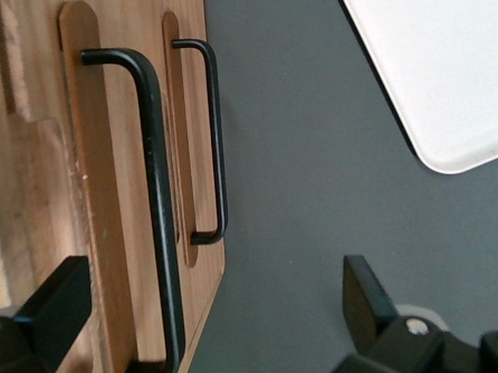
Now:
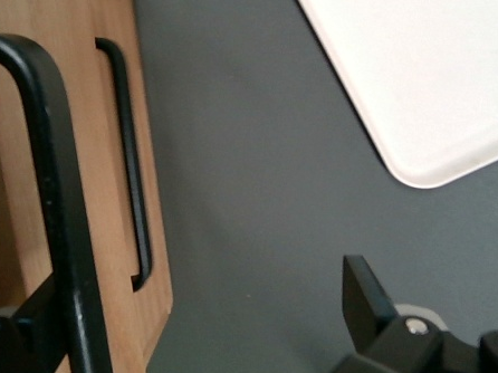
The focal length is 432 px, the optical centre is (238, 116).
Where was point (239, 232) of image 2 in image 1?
[285, 207]
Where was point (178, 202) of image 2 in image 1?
[233, 179]
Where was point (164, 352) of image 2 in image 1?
[214, 309]
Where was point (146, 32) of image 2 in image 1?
[214, 33]
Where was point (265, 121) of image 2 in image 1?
[312, 112]
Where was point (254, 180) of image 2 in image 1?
[300, 162]
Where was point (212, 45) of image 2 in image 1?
[270, 45]
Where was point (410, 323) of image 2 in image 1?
on the gripper
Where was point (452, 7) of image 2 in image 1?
[479, 20]
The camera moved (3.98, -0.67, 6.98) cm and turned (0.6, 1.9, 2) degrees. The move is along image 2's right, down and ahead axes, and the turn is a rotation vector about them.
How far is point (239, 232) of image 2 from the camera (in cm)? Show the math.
Same point in image 1: (285, 207)
Lens distortion: small
Corrected for the turn = (285, 207) rotated by (-0.6, -1.9, -2) degrees = (274, 210)
Disparity in x = 274 − 239 = 35 px
Pixels from centre = 274 − 238 = 36 px
Depth = (focal length × move right − pixels from centre × move ahead) ÷ disparity = (432 × 3.98 − 36 × 6.98) ÷ 35 = (1719.36 − 251.28) ÷ 35 = 1468.08 ÷ 35 = 41.9 cm
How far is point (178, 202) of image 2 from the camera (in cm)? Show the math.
Same point in image 1: (233, 179)
Lens distortion: small
Corrected for the turn = (233, 179) rotated by (-0.6, -1.9, -2) degrees = (221, 184)
Disparity in x = 221 − 178 = 43 px
Pixels from centre = 221 − 238 = -17 px
Depth = (focal length × move right − pixels from centre × move ahead) ÷ disparity = (432 × 3.98 − (-17) × 6.98) ÷ 43 = (1719.36 − (-118.66)) ÷ 43 = 1838.02 ÷ 43 = 42.7 cm
